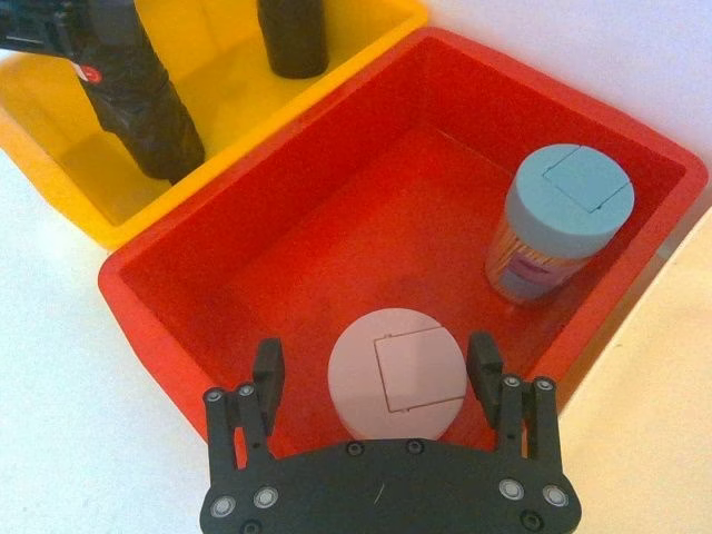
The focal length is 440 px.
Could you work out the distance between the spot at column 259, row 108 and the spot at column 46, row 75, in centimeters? About 14 centimeters.
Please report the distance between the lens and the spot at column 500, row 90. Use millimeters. That's 253 millimeters.
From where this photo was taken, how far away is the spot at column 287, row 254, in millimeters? 272 millimeters from the camera.
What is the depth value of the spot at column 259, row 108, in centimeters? 33 centimeters from the camera.
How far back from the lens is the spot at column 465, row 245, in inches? About 11 inches from the camera.
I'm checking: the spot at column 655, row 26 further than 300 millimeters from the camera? No.
